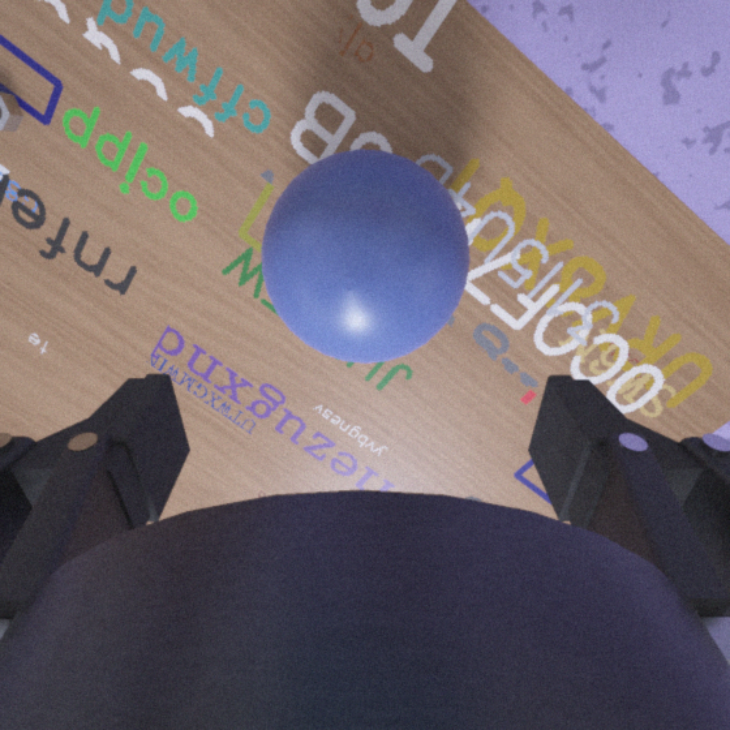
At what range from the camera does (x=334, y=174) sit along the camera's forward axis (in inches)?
4.73

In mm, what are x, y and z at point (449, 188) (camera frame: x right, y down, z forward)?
(31, -65, 166)

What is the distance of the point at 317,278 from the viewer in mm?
118

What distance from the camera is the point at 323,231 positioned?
0.380 ft

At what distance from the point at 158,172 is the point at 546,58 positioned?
0.475 feet

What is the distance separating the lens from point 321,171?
0.123 m

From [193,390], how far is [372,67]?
152 millimetres

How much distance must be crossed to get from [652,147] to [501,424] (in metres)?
0.116

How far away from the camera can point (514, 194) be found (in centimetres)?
16.4

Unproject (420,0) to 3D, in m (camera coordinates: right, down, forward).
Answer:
(0.018, -0.117, 0.146)

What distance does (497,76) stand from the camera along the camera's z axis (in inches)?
5.94

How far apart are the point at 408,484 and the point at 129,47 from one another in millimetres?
208

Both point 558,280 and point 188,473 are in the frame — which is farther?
point 188,473

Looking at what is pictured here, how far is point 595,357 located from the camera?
7.21 inches

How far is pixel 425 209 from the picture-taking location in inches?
4.69

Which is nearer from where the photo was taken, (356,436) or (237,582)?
(237,582)

